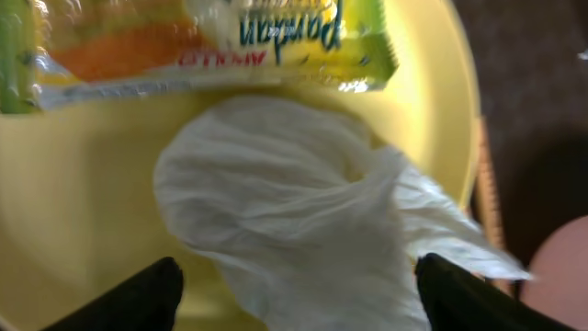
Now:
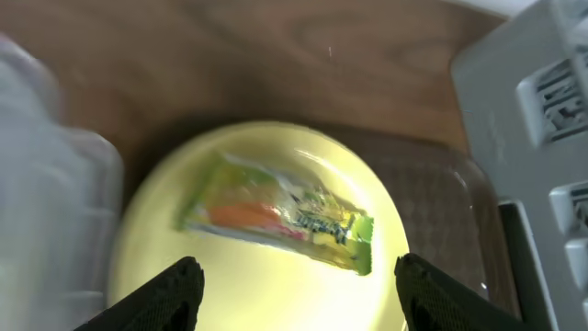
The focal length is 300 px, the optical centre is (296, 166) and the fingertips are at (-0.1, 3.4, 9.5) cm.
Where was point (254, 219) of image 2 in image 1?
[159, 54]
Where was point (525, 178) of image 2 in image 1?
out of view
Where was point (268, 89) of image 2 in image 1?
out of view
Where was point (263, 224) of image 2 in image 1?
[178, 59]
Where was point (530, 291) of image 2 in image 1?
out of view
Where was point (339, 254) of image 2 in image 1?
[334, 64]
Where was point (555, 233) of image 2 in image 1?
out of view
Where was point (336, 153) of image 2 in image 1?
out of view
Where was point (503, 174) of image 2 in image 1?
out of view
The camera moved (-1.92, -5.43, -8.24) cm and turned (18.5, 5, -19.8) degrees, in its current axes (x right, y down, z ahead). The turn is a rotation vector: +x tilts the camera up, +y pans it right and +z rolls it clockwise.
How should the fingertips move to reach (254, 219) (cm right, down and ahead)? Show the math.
Match in image 1: (159, 54)
Lens distortion: small
Corrected for the turn = (159, 54) rotated by (-18.5, -5, 19.8) degrees = (168, 111)
Parallax in y = 111 − 219 = -108 px
Pixels from centre = 111 − 166 = -55 px
Depth = (focal length × move down − pixels from centre × move ahead) ÷ parallax = (300 × (-5.43) − (-55) × (-8.24)) ÷ (-108) = (-1629 − 453.2) ÷ (-108) = -2082.2 ÷ (-108) = 19.3 cm
Right of the camera = (x − centre x) × depth ÷ focal length = (254 − 296) × 19.3 ÷ 300 = -2.7 cm
Down from the camera = (y − centre y) × depth ÷ focal length = (219 − 166) × 19.3 ÷ 300 = 3.4 cm
From the fingertips = (right, down, depth) − fingertips = (-2.7, 3.4, 19.3) − (-0.1, 3.4, 9.5) = (-2.6, 0.0, 9.8) cm
Between the fingers? no
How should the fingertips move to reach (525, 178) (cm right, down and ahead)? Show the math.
Match in image 1: out of view, so can't triangulate
Depth by eye ≈ 24.9 cm
Right of the camera ≈ 19.3 cm
Down from the camera ≈ 1.1 cm
From the fingertips = (right, down, depth) − fingertips = (19.3, 1.1, 24.9) − (-0.1, 3.4, 9.5) = (19.4, -2.3, 15.4) cm
Between the fingers? no
